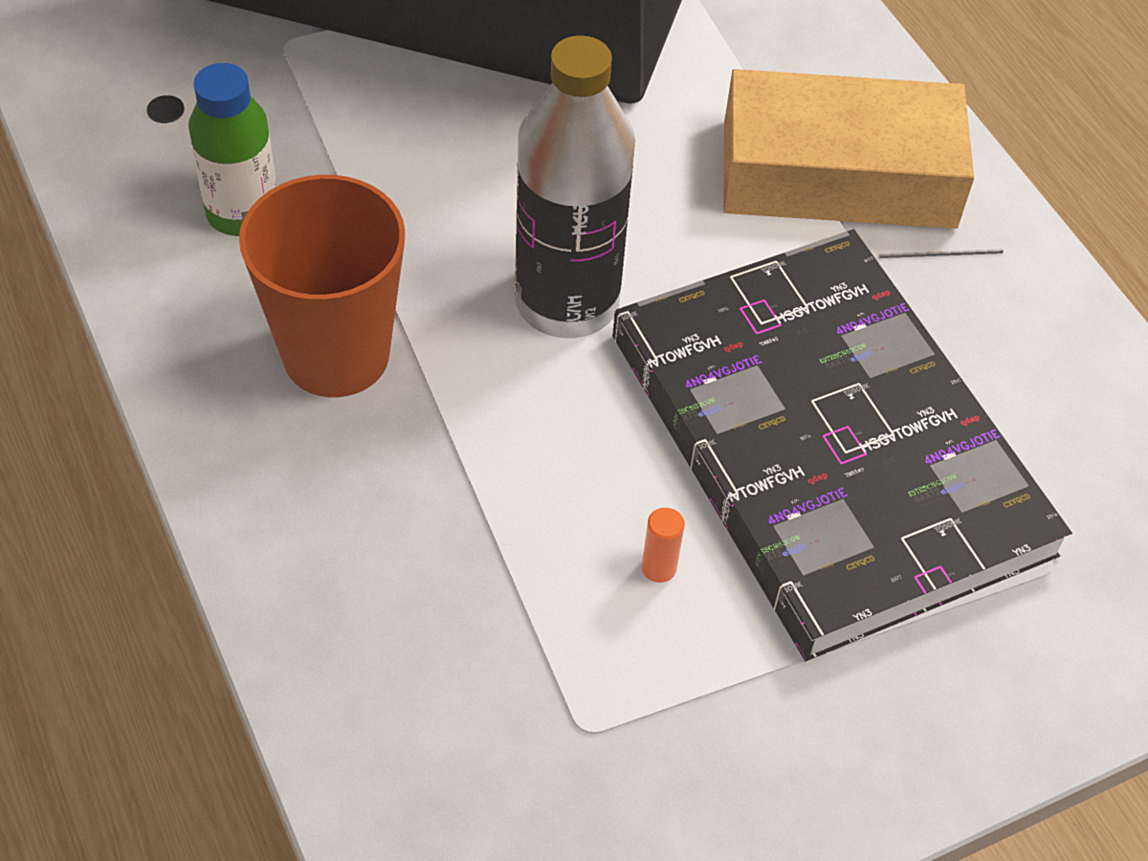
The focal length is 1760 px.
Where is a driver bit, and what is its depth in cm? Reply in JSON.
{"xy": [940, 253], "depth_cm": 105.9}
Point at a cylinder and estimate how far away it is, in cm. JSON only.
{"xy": [662, 544], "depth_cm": 88.8}
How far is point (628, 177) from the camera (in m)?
0.926
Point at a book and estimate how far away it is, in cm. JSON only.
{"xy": [836, 442], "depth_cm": 94.6}
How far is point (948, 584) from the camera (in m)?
0.899
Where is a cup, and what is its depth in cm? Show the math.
Position in the image: (326, 257)
Endpoints: (300, 178), (376, 379)
Apparent span = √((376 − 300)² + (379 − 178)²) = 215 px
True span ≈ 11.9 cm
Depth = focal length × true span ÷ apparent span = 1760 × 11.9 ÷ 215 = 97.4 cm
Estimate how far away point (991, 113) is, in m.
2.056
